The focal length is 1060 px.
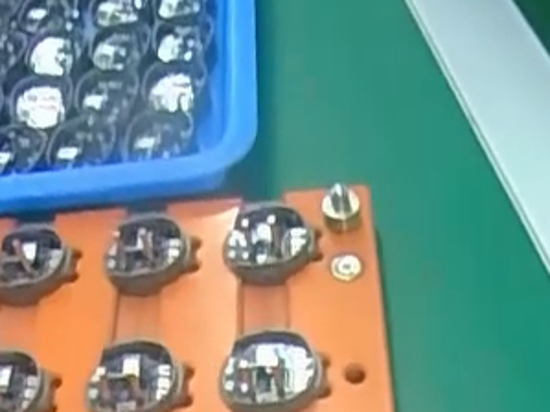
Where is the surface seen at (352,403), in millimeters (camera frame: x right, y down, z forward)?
(21, 55, 303)

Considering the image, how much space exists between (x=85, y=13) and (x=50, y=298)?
160 mm

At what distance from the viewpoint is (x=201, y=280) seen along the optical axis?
33.9 cm

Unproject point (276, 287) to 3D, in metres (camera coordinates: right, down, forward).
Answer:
(0.000, 0.025, 0.333)

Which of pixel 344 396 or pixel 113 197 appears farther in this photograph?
pixel 113 197

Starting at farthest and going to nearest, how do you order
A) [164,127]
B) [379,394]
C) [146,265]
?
1. [164,127]
2. [146,265]
3. [379,394]

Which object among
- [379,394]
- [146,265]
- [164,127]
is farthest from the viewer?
[164,127]

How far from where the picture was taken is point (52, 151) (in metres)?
0.391

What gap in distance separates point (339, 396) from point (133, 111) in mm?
159

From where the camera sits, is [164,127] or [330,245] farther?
[164,127]

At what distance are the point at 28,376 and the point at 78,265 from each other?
1.75 inches

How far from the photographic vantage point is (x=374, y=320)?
1.043ft

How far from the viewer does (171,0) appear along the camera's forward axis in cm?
45.8

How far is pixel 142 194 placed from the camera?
36.3 cm

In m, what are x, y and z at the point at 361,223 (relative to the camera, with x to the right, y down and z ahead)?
(0.027, 0.005, 0.340)

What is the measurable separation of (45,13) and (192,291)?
0.580 feet

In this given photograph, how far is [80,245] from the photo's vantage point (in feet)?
1.163

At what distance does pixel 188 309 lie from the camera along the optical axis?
33.3 centimetres

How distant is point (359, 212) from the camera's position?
0.339 metres

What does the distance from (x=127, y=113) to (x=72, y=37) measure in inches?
1.92

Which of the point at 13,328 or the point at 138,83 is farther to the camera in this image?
the point at 138,83

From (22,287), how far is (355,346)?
0.110 meters

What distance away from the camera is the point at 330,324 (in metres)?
0.320
